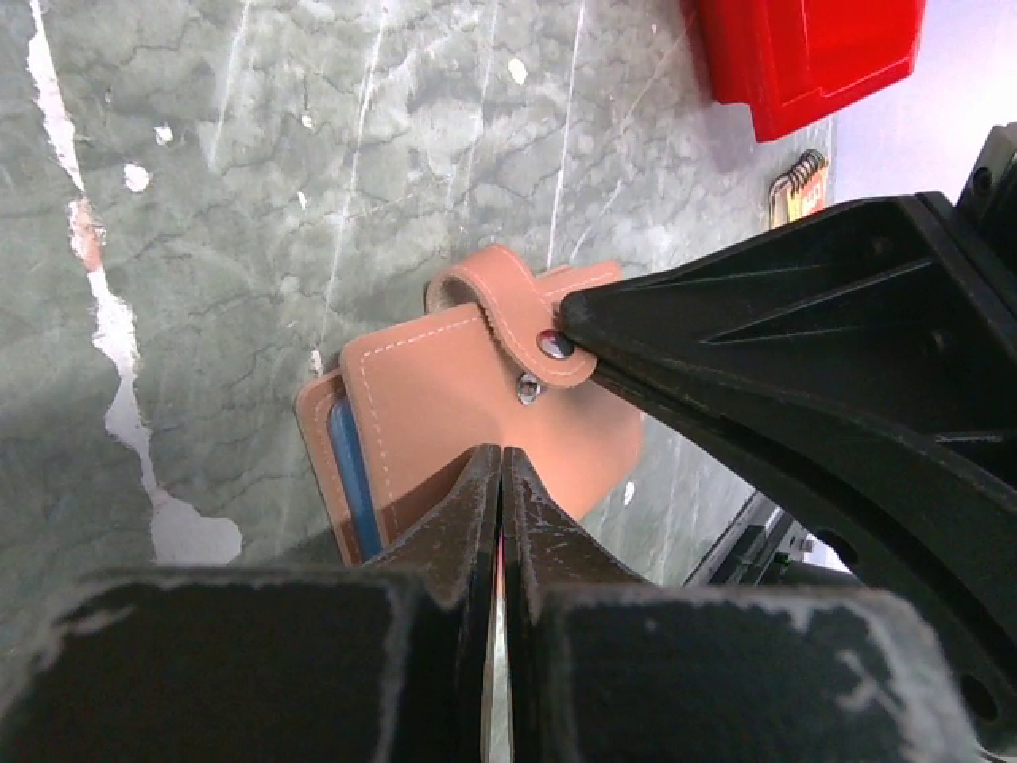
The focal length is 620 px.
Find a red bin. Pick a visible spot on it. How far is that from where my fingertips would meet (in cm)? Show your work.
Where the fingertips would meet: pixel (511, 464), depth ~ 14.9 cm
Red bin: pixel (796, 59), depth ~ 25.2 cm
Forward = object depth - fingertip depth = 25.2 - 14.9 = 10.3 cm
Right of the fingertips ~ 11.8 cm
Down from the fingertips ~ -15.2 cm
Distance = sqrt(forward**2 + right**2 + down**2) = sqrt(10.3**2 + 11.8**2 + (-15.2)**2) = 21.8 cm
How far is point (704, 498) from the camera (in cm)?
32.6
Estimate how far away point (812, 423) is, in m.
0.113
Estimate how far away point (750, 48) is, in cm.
25.1
